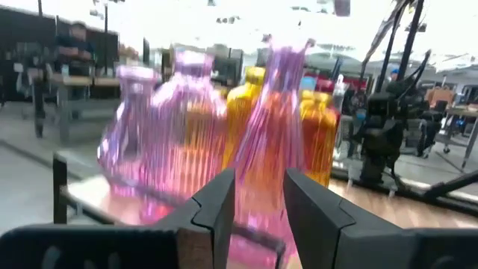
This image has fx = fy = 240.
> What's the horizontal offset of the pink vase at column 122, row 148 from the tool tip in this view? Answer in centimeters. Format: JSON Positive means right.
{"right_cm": -11}
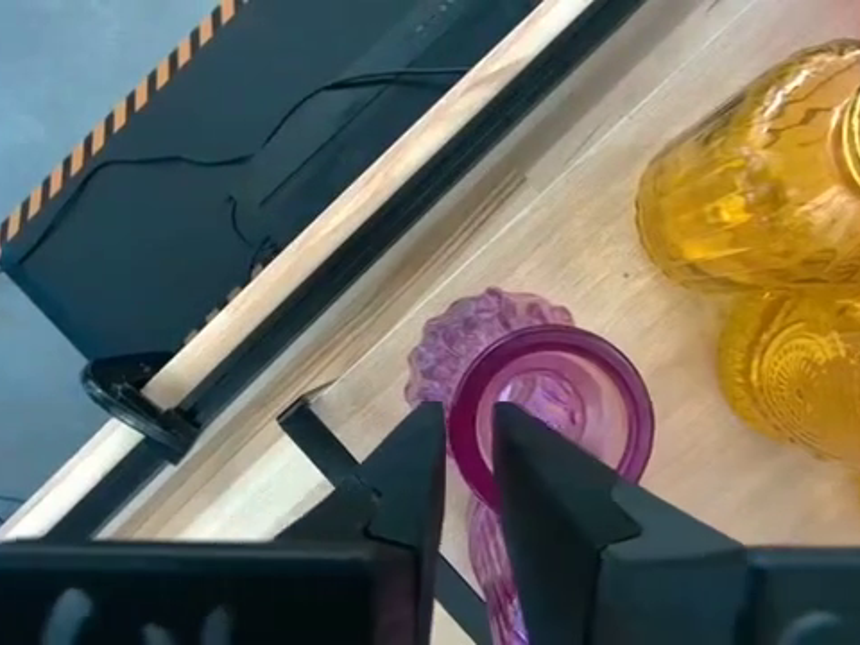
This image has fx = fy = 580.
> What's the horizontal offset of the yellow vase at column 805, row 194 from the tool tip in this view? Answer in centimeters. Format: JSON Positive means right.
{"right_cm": 8}
